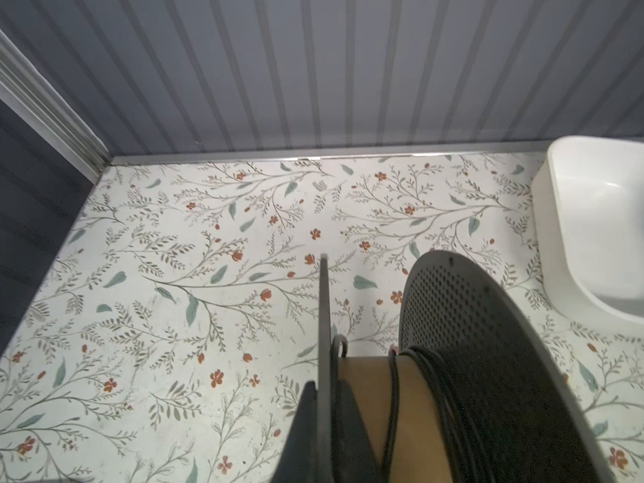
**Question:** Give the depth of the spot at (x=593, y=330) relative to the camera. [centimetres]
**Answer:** 31.0 cm.

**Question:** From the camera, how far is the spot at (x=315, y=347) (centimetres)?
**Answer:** 32.4 cm.

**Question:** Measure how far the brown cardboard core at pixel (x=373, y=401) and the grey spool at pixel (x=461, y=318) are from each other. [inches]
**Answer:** 2.0 in.

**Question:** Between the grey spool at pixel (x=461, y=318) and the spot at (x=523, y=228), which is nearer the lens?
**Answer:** The grey spool at pixel (x=461, y=318).

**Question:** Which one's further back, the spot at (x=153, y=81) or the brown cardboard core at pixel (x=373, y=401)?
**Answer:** The spot at (x=153, y=81).

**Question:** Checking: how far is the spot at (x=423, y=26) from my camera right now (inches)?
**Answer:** 13.8 in.

